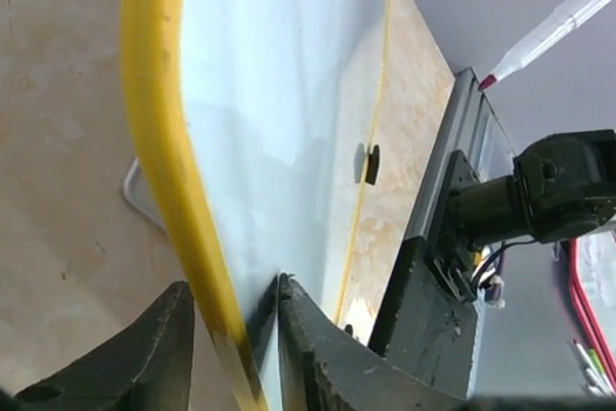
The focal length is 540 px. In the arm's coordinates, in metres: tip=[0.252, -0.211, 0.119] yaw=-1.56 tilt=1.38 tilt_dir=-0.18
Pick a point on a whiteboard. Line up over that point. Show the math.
Whiteboard: at (183, 168)
Going straight down, the gripper lands at: (56, 350)
Gap right in the picture: about -0.061 m, ignoring height (the point only appears right of the landing spot because of the viewpoint)
Gap up in the picture: about -0.009 m, ignoring height (the point only appears above the landing spot because of the viewpoint)
Picture right, in the arm's axes = (cos(yaw), sin(yaw)) = (cos(-1.56), sin(-1.56)) = (0.011, -1.000)
Picture up, in the arm's axes = (-sin(yaw), cos(yaw)) = (1.000, 0.011)
Move = gap right * picture right + gap up * picture up = -0.061 * (0.011, -1.000) + (-0.009) * (1.000, 0.011) = (-0.010, 0.061) m
New position = tip + move = (0.252, -0.211) + (-0.010, 0.061) = (0.242, -0.150) m
Length of the move = sqrt((-0.010)^2 + 0.061^2) = 0.062 m
Lined up to begin with (within 0.02 m)? 0.062 >= 0.02, so no
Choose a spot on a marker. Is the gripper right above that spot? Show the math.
Marker: at (580, 8)
Going straight down, the gripper lands at: (56, 350)
Gap right in the picture: about 0.080 m
Gap up in the picture: about 0.096 m
Picture right, in the arm's axes = (cos(yaw), sin(yaw)) = (cos(-1.56), sin(-1.56)) = (0.011, -1.000)
Picture up, in the arm's axes = (-sin(yaw), cos(yaw)) = (1.000, 0.011)
Move = gap right * picture right + gap up * picture up = 0.080 * (0.011, -1.000) + 0.096 * (1.000, 0.011) = (0.097, -0.079) m
New position = tip + move = (0.252, -0.211) + (0.097, -0.079) = (0.349, -0.290) m
Length of the move = sqrt(0.097^2 + (-0.079)^2) = 0.125 m
Lined up (within 0.02 m)? 0.125 >= 0.02, so no
